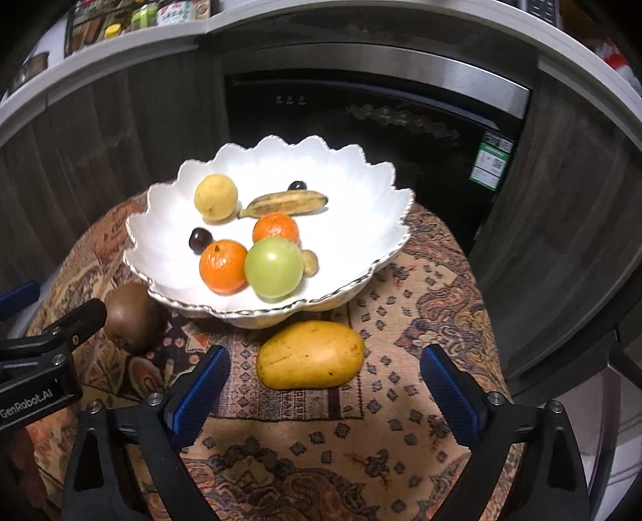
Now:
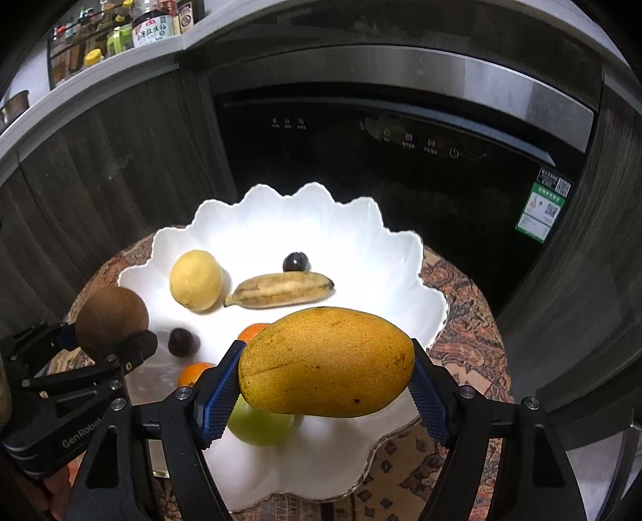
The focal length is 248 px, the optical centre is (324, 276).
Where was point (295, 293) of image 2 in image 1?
[299, 202]
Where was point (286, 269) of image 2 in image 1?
[291, 189]
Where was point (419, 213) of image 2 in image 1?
hidden
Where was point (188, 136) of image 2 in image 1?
[197, 108]
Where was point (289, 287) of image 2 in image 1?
[295, 197]
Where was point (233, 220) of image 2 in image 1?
[247, 159]
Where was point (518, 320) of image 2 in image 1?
[481, 266]
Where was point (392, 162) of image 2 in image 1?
[372, 130]
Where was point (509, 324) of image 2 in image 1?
[474, 270]
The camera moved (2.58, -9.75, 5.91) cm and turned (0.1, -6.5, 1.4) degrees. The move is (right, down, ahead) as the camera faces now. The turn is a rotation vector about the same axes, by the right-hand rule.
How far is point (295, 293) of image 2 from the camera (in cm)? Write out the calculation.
Same point in image 1: (299, 202)
Lens distortion: small
Without the rotation = (299, 202) rotated by (-0.1, 6.5, -1.4) degrees = (325, 203)
Shift in y = 203 - 293 = -90 px
Pixels from centre = 203 - 276 = -73 px
Depth = (focal length * move down - pixels from centre * move ahead) / shift = (248 * (-9.75) - (-73) * 5.91) / (-90) = (-2418 - (-431.43)) / (-90) = -1986.57 / (-90) = 22.1 cm
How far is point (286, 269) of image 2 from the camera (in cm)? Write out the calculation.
Same point in image 1: (291, 189)
Lens distortion: small
Without the rotation = (291, 189) rotated by (-0.1, 6.5, -1.4) degrees = (317, 191)
Shift in y = 191 - 269 = -78 px
Pixels from centre = 191 - 276 = -85 px
Depth = (focal length * move down - pixels from centre * move ahead) / shift = (248 * (-9.75) - (-85) * 5.91) / (-78) = (-2418 - (-502.35)) / (-78) = -1915.65 / (-78) = 24.6 cm
